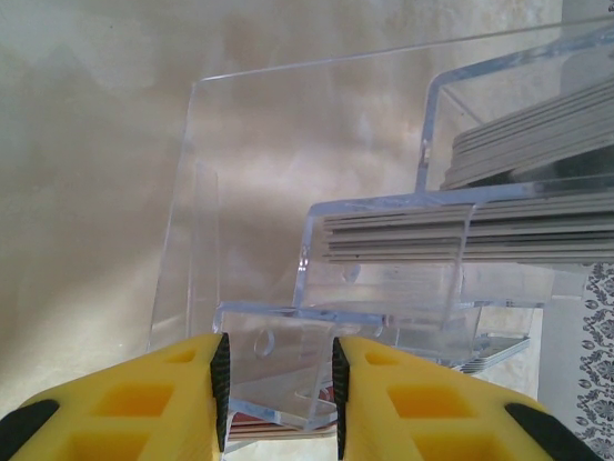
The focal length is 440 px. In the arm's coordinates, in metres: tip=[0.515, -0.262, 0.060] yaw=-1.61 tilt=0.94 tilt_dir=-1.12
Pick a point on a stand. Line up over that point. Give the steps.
Stand: at (284, 356)
Where the gripper would land: (246, 345)
Error right in the image ≈ 0.006 m
Error up in the image ≈ -0.003 m
Image right, in the arm's axes = (cos(yaw), sin(yaw)) = (cos(-1.61), sin(-1.61)) = (-0.039, -0.999)
Image up, in the arm's axes = (-sin(yaw), cos(yaw)) = (0.999, -0.039)
Move = error right · image right + error up · image up = 0.006 · (-0.039, -0.999) + (-0.003) · (0.999, -0.039) = (-0.003, -0.006) m
New position = tip + move = (0.515, -0.262) + (-0.003, -0.006) = (0.512, -0.268) m
Distance to move = √((-0.003)² + (-0.006)²) = 0.007 m
Lined up already (within 0.02 m)? 0.007 < 0.02, so yes
